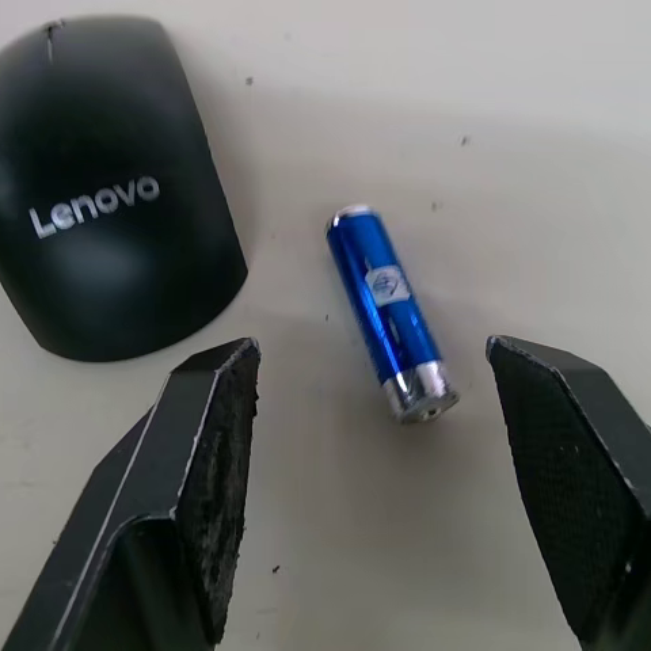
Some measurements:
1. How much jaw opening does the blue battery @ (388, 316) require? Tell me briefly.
The blue battery @ (388, 316) has a width of 13 mm.
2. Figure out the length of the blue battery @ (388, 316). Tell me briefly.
A ruler laid along the blue battery @ (388, 316) would read about 51 mm.
